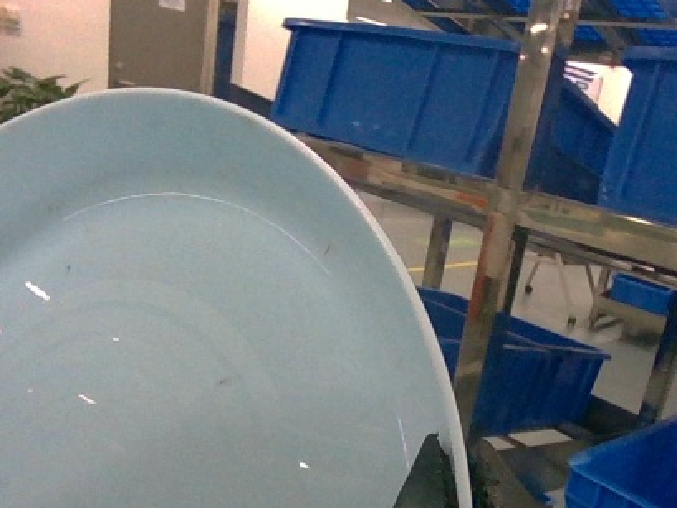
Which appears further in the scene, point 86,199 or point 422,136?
point 422,136

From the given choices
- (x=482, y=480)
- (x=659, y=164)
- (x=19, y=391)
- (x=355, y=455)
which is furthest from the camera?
(x=659, y=164)

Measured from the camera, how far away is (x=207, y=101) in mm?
128

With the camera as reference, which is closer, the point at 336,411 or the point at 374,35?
the point at 336,411

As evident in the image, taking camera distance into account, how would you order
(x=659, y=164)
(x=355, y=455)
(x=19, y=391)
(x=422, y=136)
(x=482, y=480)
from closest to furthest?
1. (x=482, y=480)
2. (x=355, y=455)
3. (x=19, y=391)
4. (x=659, y=164)
5. (x=422, y=136)

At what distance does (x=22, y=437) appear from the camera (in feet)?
0.477

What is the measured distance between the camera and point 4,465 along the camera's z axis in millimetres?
145

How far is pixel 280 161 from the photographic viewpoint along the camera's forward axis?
0.122 metres

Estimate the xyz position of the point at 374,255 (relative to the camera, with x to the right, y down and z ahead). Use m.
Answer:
(0.006, 0.000, 0.107)

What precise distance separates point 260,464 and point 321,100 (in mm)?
1033

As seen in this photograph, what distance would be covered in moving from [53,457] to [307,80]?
3.457 ft

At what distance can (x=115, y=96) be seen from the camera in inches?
5.53

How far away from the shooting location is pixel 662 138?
28.79 inches

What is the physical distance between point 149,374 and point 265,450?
0.033m

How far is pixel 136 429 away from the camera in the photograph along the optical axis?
0.437ft

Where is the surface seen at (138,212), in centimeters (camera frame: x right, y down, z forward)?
(-4.4, -0.9, 15.2)

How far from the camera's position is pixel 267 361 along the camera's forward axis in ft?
0.413

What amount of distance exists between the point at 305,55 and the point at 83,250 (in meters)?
1.046

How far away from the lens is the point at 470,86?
0.904 metres

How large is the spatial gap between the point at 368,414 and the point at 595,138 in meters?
0.982

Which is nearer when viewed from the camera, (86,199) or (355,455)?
(355,455)

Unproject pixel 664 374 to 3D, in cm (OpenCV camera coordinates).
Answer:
(69.2, 25.6, 134.1)

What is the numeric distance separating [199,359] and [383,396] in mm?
45
